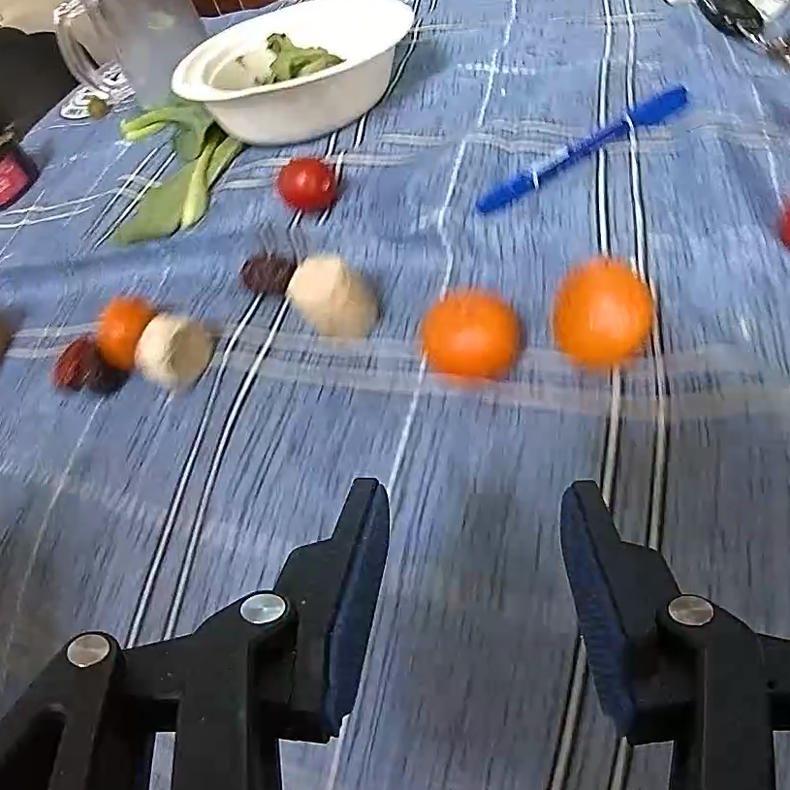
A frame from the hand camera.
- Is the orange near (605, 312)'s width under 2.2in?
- Yes.
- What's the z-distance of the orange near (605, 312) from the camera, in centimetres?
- 18.2cm.
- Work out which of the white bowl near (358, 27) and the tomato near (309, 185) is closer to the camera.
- The tomato.
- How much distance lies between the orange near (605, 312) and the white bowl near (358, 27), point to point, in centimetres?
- 28.6cm.
